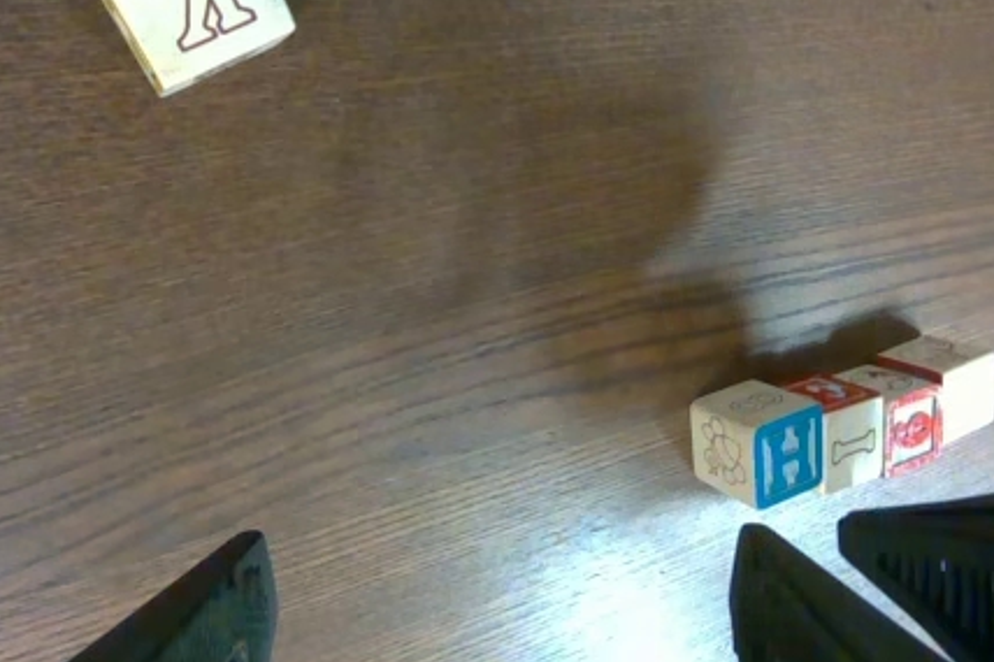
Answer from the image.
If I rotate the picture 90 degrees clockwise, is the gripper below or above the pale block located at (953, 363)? above
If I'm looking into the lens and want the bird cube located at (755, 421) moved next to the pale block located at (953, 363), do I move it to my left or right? left
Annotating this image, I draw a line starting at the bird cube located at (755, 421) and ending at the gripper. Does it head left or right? left
